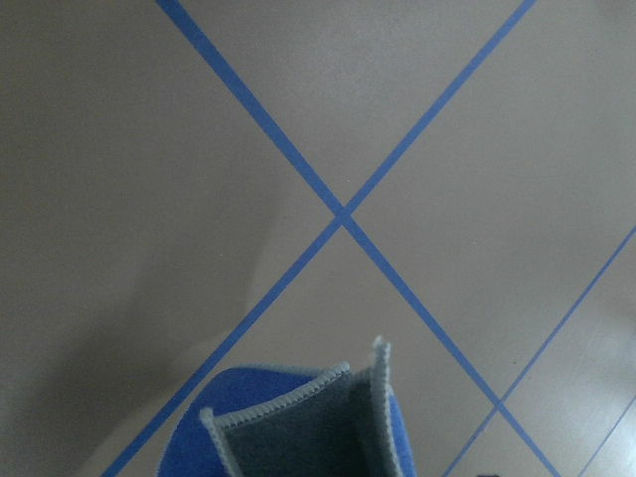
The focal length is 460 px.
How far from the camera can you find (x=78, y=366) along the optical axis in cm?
30.1

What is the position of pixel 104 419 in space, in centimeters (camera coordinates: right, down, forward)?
(-14.9, 12.5, 32.3)

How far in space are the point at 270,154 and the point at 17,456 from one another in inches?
10.25

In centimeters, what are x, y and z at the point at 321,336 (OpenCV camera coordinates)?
(0.3, 8.3, 40.4)

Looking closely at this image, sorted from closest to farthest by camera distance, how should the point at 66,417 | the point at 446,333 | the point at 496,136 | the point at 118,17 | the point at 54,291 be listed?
the point at 118,17 < the point at 54,291 < the point at 66,417 < the point at 496,136 < the point at 446,333

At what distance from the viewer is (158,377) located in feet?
1.096

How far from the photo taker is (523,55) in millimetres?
427

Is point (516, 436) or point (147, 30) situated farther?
point (516, 436)

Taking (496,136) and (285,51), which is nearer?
(285,51)

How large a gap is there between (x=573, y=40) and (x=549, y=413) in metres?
0.520

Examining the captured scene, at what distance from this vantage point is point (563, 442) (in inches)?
29.60

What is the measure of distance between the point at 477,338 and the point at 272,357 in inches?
10.43

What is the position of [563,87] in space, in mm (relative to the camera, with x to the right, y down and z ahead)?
(251, -157, 472)

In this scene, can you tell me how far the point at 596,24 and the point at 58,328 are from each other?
0.555m

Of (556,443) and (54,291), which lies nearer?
(54,291)

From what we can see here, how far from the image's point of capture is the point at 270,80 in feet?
1.019

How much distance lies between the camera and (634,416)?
89.3 centimetres

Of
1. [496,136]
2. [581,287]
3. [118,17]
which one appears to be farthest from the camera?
[581,287]

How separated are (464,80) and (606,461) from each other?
864 millimetres

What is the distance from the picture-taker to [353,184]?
0.372 meters

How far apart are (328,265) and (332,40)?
0.172 metres

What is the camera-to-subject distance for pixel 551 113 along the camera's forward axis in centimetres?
47.5

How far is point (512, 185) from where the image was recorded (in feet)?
1.563
